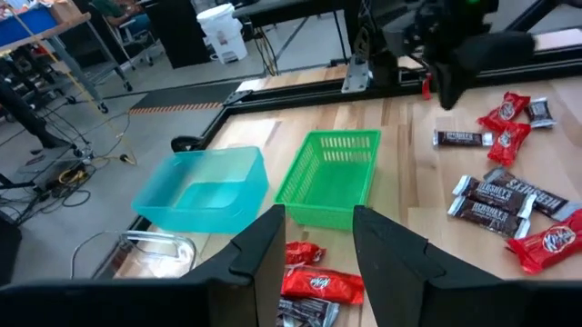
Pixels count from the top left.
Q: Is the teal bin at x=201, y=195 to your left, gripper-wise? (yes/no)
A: yes
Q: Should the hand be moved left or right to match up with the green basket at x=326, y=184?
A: right
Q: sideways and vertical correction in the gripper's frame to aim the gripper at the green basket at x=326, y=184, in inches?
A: 1.5 in to the right, then 4.8 in down
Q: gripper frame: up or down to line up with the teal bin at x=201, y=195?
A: down
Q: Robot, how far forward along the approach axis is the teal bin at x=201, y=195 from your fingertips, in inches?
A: ~14.4 in
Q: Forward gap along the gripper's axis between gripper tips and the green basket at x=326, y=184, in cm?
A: ~31.1 cm
